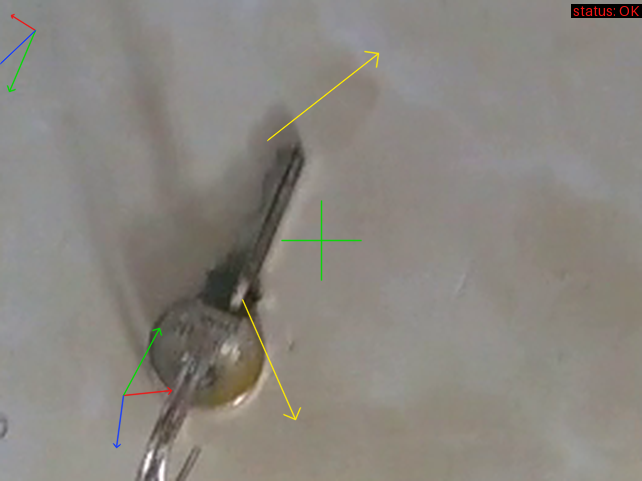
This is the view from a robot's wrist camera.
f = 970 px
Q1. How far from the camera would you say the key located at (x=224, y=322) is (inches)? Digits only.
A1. 5.5

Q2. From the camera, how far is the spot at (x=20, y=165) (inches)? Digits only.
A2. 5.8

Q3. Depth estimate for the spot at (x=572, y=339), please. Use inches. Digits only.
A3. 5.1

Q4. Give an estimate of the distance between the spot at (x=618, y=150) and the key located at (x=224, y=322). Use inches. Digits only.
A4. 2.4

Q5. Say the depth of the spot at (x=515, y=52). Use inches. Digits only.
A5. 5.2

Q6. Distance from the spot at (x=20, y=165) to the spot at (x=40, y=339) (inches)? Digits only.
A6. 1.0

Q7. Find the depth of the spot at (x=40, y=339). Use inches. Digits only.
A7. 5.8

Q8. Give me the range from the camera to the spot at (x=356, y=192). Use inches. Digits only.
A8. 5.4

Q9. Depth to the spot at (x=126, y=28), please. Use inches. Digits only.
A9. 5.7

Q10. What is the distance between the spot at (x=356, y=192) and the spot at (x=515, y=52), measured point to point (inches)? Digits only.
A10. 1.2

